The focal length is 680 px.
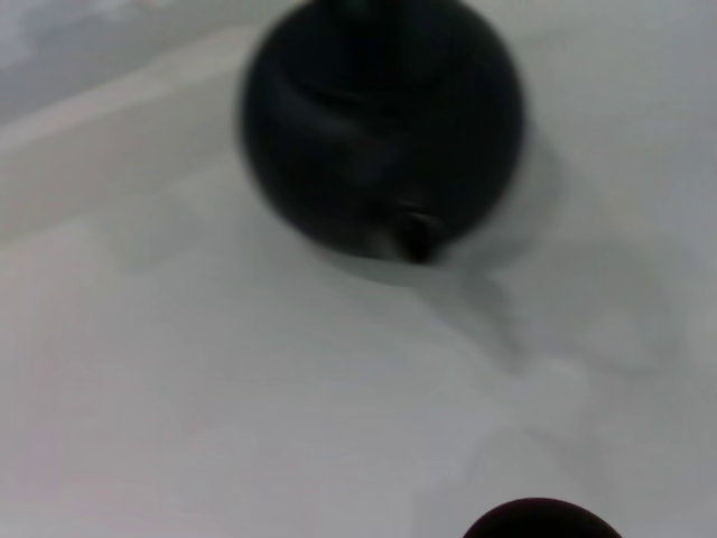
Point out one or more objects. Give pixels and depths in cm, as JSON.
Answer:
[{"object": "teapot", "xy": [380, 123], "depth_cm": 26.9}]

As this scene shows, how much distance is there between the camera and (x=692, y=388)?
27.0 centimetres

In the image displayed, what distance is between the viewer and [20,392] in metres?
0.305

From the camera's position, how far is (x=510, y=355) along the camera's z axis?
0.943ft

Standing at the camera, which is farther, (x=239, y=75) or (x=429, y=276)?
(x=239, y=75)

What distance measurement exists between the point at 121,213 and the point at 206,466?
15.2 cm

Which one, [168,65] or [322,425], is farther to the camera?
[168,65]

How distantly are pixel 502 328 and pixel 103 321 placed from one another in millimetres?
185

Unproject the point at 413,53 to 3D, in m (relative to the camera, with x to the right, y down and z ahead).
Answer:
(0.019, -0.086, 0.270)

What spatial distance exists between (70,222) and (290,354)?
150mm

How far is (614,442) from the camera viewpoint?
0.262 meters

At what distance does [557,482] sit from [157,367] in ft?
0.575

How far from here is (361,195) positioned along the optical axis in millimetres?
272

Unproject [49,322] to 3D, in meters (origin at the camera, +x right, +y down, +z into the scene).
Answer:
(-0.150, 0.025, 0.325)

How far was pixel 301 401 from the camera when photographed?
286 millimetres

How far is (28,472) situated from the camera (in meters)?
0.283

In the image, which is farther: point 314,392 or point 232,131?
point 232,131

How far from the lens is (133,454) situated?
0.925 feet
